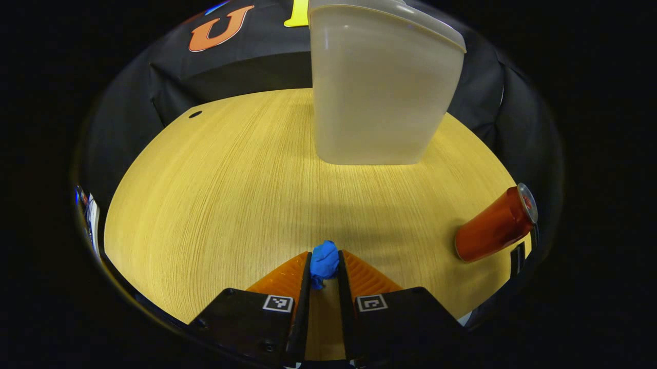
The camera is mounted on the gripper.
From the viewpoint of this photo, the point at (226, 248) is 6.1 inches away.
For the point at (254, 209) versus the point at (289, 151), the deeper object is the point at (289, 151).
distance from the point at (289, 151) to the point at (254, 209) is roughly 5.1 inches
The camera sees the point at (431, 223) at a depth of 7.4 inches.
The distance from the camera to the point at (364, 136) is 8.1 inches.
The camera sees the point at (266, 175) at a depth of 9.2 inches.
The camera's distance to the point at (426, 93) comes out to 5.4 inches.
